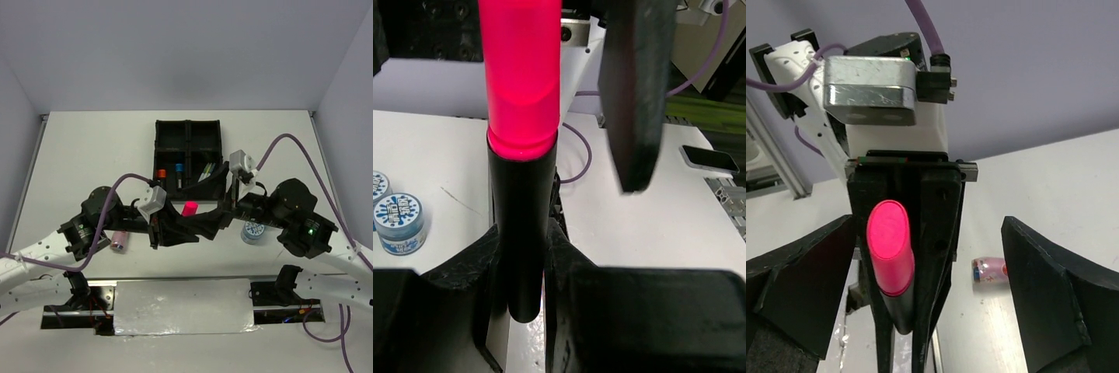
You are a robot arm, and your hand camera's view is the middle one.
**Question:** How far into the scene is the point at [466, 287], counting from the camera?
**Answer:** 6.0 cm

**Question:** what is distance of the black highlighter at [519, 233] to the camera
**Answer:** 8.7 cm

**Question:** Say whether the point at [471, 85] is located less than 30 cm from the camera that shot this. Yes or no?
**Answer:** no

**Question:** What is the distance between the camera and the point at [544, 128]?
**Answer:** 6.7 cm

